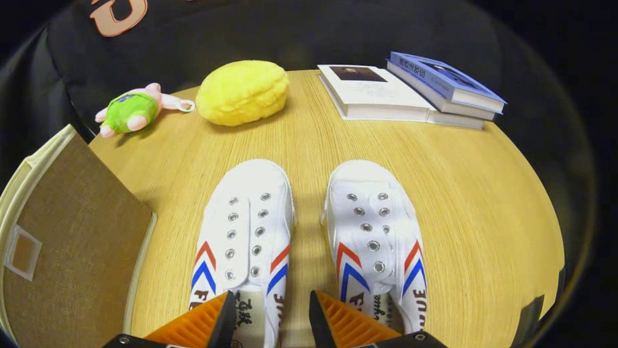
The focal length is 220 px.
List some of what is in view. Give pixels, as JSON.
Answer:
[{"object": "storage box", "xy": [69, 258]}]

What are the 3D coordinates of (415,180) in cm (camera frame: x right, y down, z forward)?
(13.9, 0.4, 26.6)

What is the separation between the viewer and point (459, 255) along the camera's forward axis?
18.6 cm

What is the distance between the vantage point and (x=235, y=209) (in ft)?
0.586

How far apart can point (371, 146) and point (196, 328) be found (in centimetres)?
31.3

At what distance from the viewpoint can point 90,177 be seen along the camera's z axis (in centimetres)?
12.8

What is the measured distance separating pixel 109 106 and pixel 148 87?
20.3 centimetres

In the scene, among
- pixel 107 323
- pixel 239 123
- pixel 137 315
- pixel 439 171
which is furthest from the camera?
pixel 239 123

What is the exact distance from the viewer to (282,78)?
1.103ft

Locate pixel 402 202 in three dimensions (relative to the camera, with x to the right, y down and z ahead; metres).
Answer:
(0.084, 0.026, 0.183)

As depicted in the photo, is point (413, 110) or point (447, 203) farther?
point (413, 110)

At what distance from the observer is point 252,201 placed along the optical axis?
185 mm

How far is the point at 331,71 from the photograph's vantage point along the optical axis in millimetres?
479

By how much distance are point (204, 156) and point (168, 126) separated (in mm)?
189

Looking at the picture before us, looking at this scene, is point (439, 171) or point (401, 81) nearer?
point (439, 171)

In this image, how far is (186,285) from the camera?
17.3 centimetres

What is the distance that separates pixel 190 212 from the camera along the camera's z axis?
0.244 meters

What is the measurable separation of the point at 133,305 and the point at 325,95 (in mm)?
525
